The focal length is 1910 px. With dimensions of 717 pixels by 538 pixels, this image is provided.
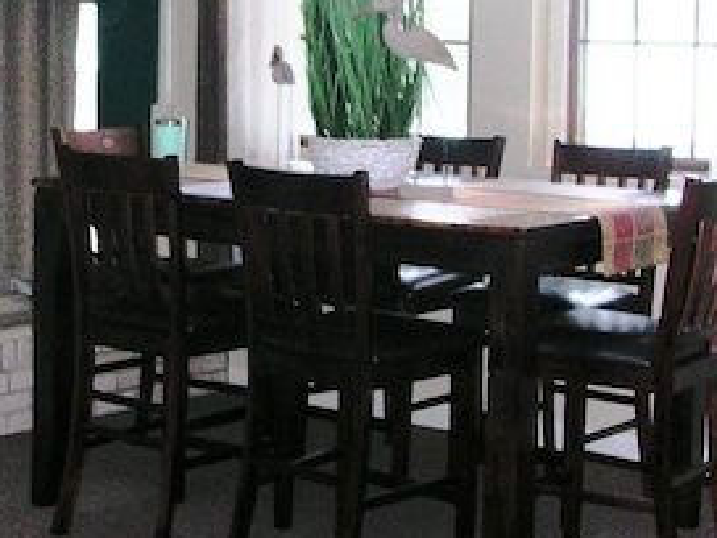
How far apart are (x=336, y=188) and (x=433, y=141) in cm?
156

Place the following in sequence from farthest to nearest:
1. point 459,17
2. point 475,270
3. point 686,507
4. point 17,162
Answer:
point 17,162 → point 459,17 → point 686,507 → point 475,270

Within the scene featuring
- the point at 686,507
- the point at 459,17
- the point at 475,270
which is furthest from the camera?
the point at 459,17

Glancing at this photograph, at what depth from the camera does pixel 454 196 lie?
186 inches

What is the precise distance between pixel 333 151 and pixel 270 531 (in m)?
0.98

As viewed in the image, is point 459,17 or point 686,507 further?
point 459,17

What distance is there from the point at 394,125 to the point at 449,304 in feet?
1.89

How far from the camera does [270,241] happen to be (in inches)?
170

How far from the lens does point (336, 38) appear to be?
15.5 feet

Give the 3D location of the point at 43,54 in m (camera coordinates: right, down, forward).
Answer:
(-1.21, -0.83, 7.27)

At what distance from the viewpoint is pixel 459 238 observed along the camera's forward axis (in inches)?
164

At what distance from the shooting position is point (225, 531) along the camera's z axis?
4.88 meters

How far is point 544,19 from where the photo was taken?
5.95 meters

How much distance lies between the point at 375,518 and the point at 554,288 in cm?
76

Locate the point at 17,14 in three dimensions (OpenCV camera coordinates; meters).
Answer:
(-1.32, -0.98, 7.31)

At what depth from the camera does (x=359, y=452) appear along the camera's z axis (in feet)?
13.9

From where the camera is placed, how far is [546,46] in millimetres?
5970

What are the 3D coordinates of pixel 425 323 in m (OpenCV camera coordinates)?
(0.16, 0.13, 4.50)

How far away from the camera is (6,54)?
740 centimetres

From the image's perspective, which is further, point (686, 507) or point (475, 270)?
point (686, 507)

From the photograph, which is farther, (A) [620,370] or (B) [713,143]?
(B) [713,143]

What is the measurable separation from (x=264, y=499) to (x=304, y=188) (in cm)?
132

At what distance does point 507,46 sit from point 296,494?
162 cm
